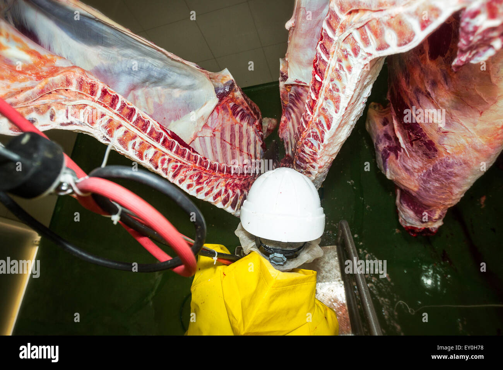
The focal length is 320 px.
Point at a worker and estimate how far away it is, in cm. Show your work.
Position in the image: (266, 266)
Endpoints: (239, 334), (303, 175)
Apparent size = sqrt((303 - 239)^2 + (334 - 175)^2) = 171 px
Real size ≈ 51.6 cm
Depth = focal length * real size / apparent size = 320 * 51.6 / 171 = 96.6 cm
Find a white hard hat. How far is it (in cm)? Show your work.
Position in the image: (283, 207)
Endpoints: (246, 198), (324, 218)
Apparent size = sqrt((324 - 246)^2 + (218 - 198)^2) = 81 px
Real size ≈ 25.2 cm
Depth = focal length * real size / apparent size = 320 * 25.2 / 81 = 99.6 cm
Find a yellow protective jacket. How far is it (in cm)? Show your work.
Position in the image: (256, 300)
Endpoints: (191, 289), (335, 313)
Apparent size = sqrt((335 - 191)^2 + (313 - 289)^2) = 146 px
Real size ≈ 41.6 cm
Depth = focal length * real size / apparent size = 320 * 41.6 / 146 = 91.2 cm
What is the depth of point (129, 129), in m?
1.007
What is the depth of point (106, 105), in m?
0.968
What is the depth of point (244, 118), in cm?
148.4
